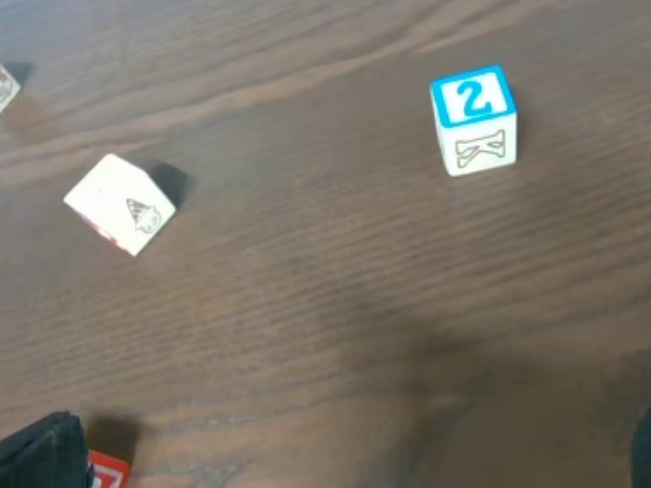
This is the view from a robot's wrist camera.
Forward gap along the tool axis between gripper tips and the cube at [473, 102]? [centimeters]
15.5 cm

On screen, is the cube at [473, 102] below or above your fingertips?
above

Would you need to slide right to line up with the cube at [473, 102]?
yes

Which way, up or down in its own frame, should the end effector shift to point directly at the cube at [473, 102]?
up

